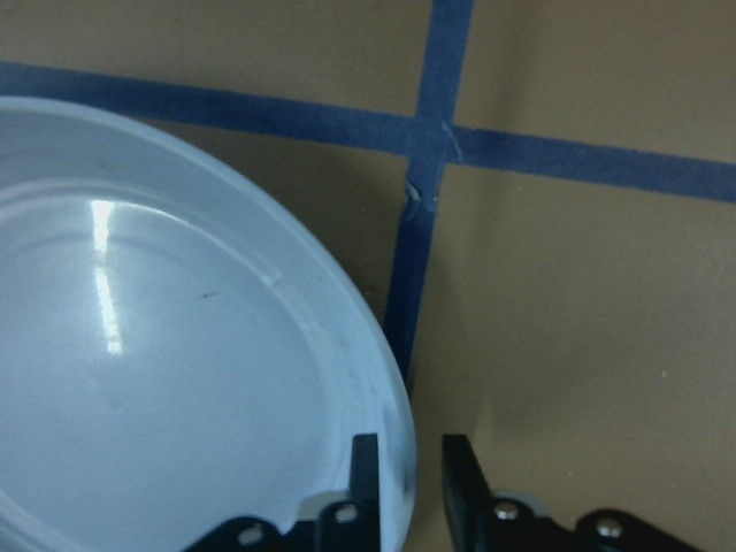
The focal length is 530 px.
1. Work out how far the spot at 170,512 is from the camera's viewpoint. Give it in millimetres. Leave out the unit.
181
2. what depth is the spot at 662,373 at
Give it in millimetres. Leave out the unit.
156
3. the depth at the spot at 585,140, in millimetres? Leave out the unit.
137
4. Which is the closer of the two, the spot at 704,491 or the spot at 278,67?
spot at 278,67
